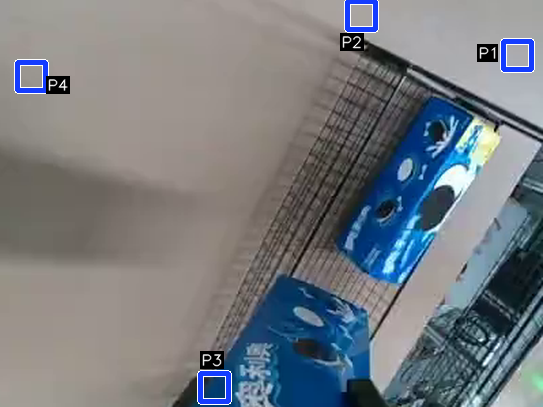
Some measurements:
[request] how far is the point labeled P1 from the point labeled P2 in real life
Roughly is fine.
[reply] about 10 inches
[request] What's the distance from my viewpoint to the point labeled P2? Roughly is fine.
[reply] about 16 inches
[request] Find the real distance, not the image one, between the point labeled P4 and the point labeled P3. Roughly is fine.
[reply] about 9 inches
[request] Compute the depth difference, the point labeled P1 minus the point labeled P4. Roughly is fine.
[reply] about 10 inches
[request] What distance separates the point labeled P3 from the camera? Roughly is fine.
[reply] about 5 inches
